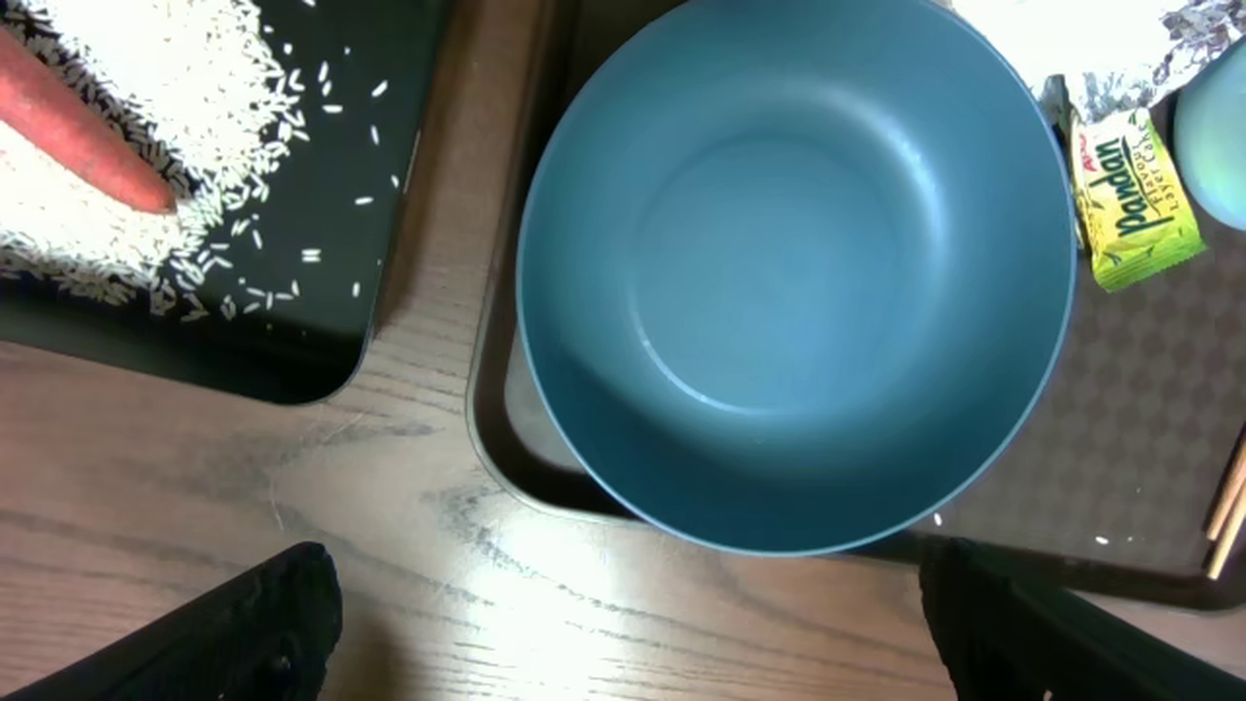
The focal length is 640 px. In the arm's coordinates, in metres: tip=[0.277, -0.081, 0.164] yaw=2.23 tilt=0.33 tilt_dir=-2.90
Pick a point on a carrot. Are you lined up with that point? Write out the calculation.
Carrot: at (45, 113)
Going straight down, the gripper lands at: (574, 383)
Error right in the image: about -0.173 m
Error up in the image: about 0.092 m
Image right, in the arm's axes = (cos(yaw), sin(yaw)) = (cos(2.23), sin(2.23)) = (-0.612, 0.790)
Image up, in the arm's axes = (-sin(yaw), cos(yaw)) = (-0.790, -0.612)
Move = error right * image right + error up * image up = -0.173 * (-0.612, 0.790) + 0.092 * (-0.790, -0.612) = (0.033, -0.193) m
Goal = tip + move = (0.277, -0.081) + (0.033, -0.193) = (0.310, -0.274) m
Distance to move = sqrt(0.033^2 + (-0.193)^2) = 0.196 m
Lined up (within 0.02 m)? 0.196 >= 0.02, so no
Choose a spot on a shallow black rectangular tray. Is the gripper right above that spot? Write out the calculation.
Shallow black rectangular tray: at (1104, 476)
Going straight down, the gripper lands at: (574, 383)
Error right in the image: about 0.257 m
Error up in the image: about -0.057 m
Image right, in the arm's axes = (cos(yaw), sin(yaw)) = (cos(2.23), sin(2.23)) = (-0.612, 0.790)
Image up, in the arm's axes = (-sin(yaw), cos(yaw)) = (-0.790, -0.612)
Move = error right * image right + error up * image up = 0.257 * (-0.612, 0.790) + (-0.057) * (-0.790, -0.612) = (-0.112, 0.238) m
Goal = tip + move = (0.277, -0.081) + (-0.112, 0.238) = (0.165, 0.157) m
Distance to move = sqrt((-0.112)^2 + 0.238^2) = 0.263 m
Lined up (within 0.02 m)? 0.263 >= 0.02, so no
